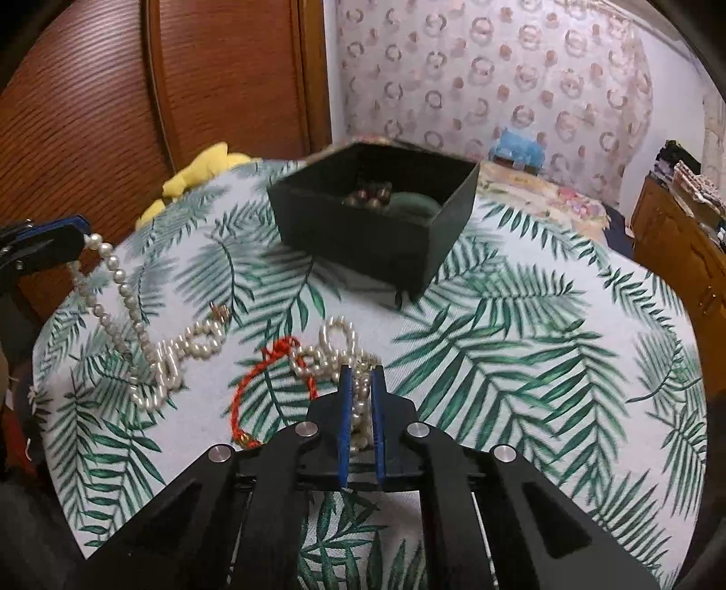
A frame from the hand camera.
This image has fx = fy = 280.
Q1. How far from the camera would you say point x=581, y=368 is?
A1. roughly 5.2 inches

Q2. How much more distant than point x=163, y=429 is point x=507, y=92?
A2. roughly 44.0 inches

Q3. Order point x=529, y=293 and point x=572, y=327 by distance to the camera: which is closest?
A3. point x=572, y=327

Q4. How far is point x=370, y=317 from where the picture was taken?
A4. roughly 6.8 inches

